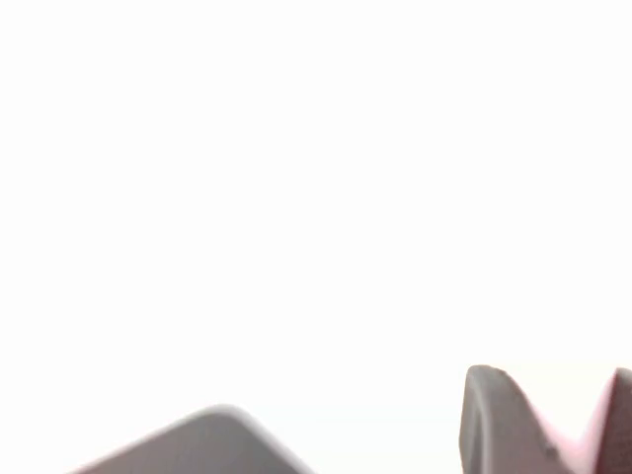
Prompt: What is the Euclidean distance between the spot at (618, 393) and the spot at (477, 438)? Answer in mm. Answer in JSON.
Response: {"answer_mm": 42}

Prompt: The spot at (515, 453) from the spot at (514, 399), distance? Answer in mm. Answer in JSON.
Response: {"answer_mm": 19}

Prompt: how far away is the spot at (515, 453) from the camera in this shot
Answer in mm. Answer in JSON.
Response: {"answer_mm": 80}

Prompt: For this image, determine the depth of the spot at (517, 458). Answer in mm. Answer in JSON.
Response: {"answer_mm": 79}

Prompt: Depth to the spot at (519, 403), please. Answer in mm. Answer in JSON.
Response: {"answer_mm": 96}

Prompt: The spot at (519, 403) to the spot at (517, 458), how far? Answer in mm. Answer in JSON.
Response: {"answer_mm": 19}

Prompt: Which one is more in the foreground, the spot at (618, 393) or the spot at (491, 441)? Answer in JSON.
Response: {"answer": "spot at (491, 441)"}

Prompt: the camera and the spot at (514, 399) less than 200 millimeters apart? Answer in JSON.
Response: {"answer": true}

